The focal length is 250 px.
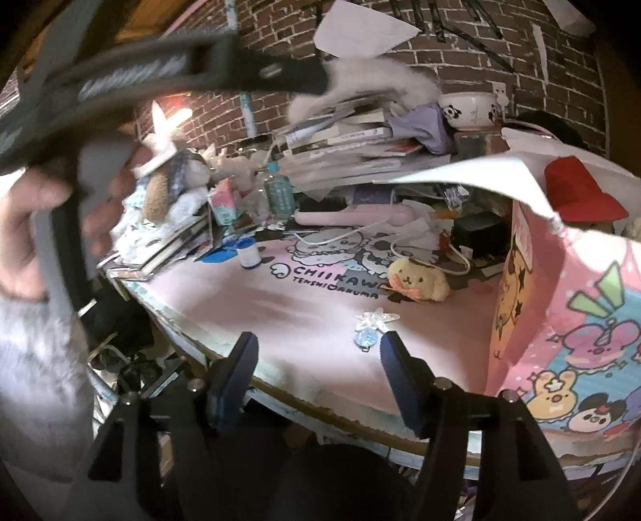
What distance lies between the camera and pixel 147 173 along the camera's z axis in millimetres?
325

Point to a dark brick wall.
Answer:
(460,48)

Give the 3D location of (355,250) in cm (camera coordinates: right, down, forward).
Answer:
(4.7, -2.8, 32.2)

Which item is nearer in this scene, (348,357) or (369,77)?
(348,357)

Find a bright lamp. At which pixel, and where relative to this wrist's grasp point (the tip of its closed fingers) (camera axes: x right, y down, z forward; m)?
(168, 116), offset (-0.867, -0.922, 0.865)

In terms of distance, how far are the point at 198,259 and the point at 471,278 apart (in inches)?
15.93

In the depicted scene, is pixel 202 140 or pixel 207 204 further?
pixel 202 140

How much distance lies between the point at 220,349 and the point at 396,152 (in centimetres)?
35.9

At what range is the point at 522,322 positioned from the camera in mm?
86

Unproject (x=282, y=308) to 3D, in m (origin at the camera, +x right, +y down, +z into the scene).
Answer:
(-0.039, 0.038, 0.251)

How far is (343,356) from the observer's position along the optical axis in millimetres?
188

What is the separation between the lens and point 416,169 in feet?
1.035

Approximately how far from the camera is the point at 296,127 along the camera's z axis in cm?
43.2

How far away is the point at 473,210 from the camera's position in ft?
1.044

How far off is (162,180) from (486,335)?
501 mm

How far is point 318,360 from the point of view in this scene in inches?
7.45

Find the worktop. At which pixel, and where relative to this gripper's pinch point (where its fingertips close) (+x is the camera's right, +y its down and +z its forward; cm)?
(320, 320), offset (0.0, 0.9, 9.7)

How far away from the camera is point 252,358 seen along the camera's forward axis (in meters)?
0.109

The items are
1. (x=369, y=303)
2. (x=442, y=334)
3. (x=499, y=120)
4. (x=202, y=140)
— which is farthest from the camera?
(x=202, y=140)

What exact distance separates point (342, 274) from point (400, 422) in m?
0.179
